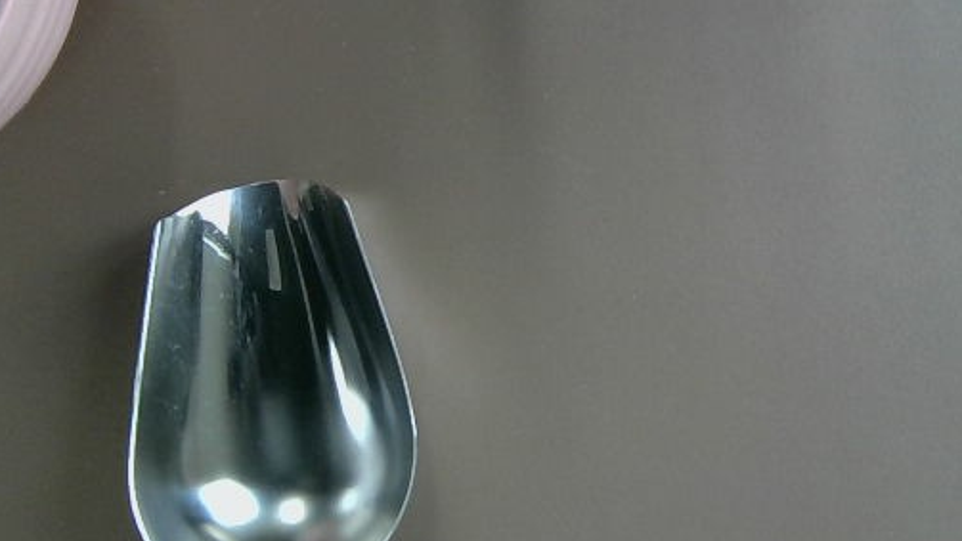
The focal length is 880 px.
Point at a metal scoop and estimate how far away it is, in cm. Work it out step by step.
Position in the image: (276, 400)
Edge pixels: (130, 419), (416, 442)
Apparent span = sqrt((416 - 130)^2 + (442 - 419)^2) = 287 px
Actual span ≈ 9.8 cm
Depth = focal length * actual span / apparent span = 880 * 9.8 / 287 = 30.0 cm
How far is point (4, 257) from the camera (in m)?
0.331
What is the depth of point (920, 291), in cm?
34.3
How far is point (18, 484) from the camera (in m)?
0.331
